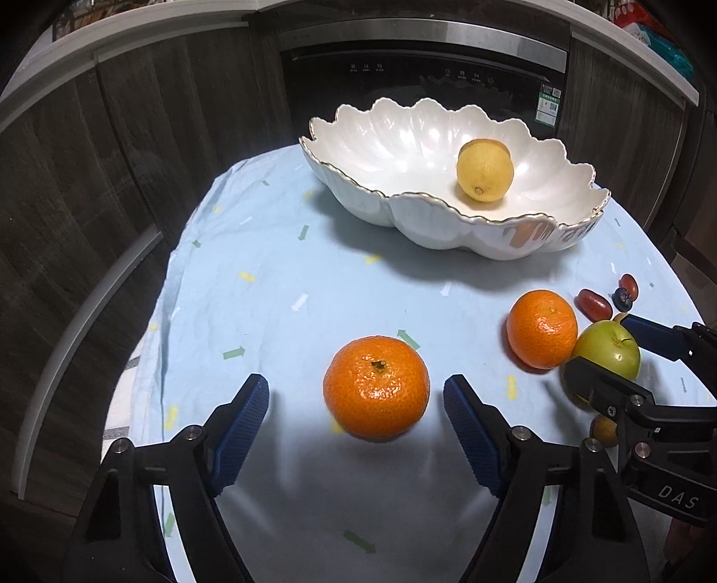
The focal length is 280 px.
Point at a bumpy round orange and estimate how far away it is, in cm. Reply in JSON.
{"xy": [375, 386], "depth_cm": 10.3}
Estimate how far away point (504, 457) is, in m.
0.061
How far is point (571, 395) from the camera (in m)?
0.120
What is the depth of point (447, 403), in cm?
11.2
